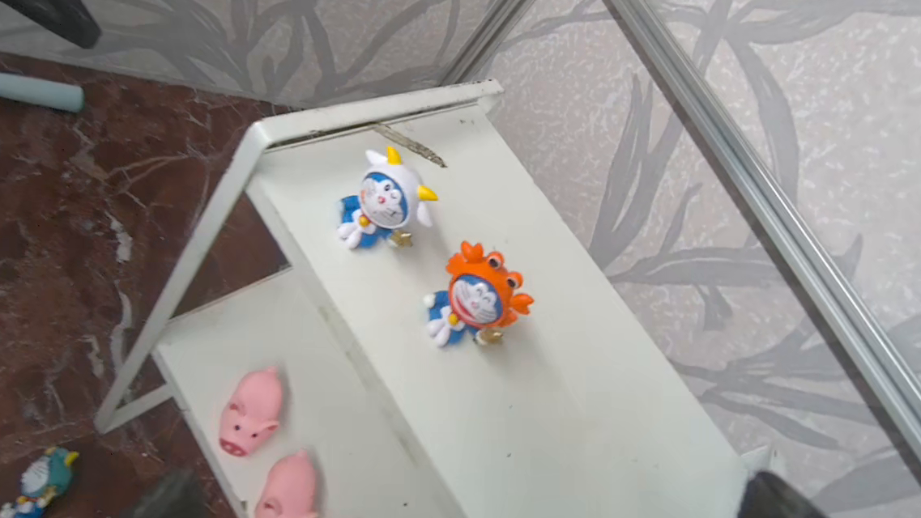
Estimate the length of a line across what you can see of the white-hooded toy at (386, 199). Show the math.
Real size ≈ 4.8 cm
Edge pixels: (339, 239), (417, 173)
Size in pixels = √((417 − 339)² + (239 − 173)²) = 102 px
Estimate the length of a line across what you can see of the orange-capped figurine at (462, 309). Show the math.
Real size ≈ 4.8 cm
Edge pixels: (432, 338), (506, 268)
Size in pixels = √((506 − 432)² + (338 − 268)²) = 102 px
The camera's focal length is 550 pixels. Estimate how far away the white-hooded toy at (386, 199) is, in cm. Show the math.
Distance from the camera = focal length × real size / size in pixels = 550 × 4.8 / 102 = 25.9 cm
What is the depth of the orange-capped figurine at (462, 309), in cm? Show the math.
Distance from the camera = focal length × real size / size in pixels = 550 × 4.8 / 102 = 25.9 cm
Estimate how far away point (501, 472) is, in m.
0.23
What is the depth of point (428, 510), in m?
0.39
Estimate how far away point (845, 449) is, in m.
0.52
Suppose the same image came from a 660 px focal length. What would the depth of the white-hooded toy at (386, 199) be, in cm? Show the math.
Distance from the camera = focal length × real size / size in pixels = 660 × 4.8 / 102 = 31.1 cm
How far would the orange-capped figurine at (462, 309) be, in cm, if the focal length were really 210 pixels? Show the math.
Distance from the camera = focal length × real size / size in pixels = 210 × 4.8 / 102 = 9.9 cm
